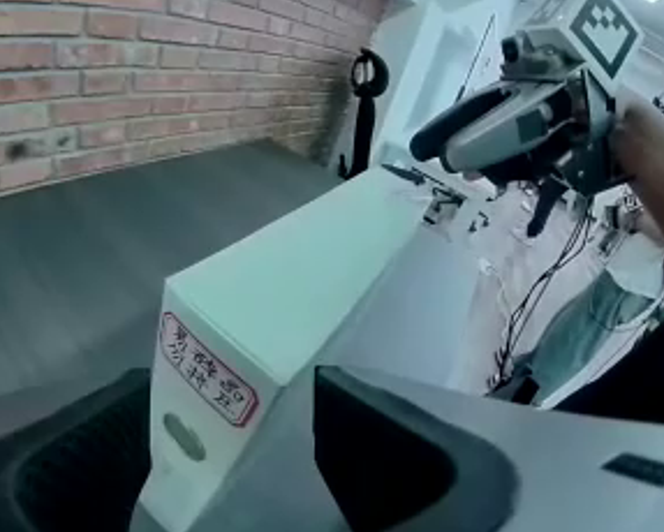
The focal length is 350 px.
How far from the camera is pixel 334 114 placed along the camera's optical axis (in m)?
1.580

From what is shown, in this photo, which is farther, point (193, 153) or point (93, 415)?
point (193, 153)

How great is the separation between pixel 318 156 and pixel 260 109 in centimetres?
65.6

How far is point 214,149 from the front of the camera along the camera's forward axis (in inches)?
37.75

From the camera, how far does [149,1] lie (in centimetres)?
49.8

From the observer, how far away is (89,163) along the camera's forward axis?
611mm

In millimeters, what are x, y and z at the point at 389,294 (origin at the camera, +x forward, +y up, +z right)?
(752, -61, 120)

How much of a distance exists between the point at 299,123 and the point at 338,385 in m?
1.397

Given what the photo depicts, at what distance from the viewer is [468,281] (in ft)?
3.076

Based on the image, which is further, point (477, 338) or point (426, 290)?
point (477, 338)

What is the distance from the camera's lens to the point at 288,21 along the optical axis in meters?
0.906

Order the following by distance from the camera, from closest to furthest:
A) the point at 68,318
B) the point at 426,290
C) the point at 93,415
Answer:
the point at 93,415 < the point at 68,318 < the point at 426,290

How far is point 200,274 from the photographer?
0.350ft

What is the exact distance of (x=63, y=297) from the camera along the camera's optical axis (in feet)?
1.346

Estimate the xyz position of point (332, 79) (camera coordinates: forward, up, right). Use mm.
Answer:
(1375, 790, 28)

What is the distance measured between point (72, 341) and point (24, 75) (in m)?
0.461

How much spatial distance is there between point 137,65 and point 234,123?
0.425 m

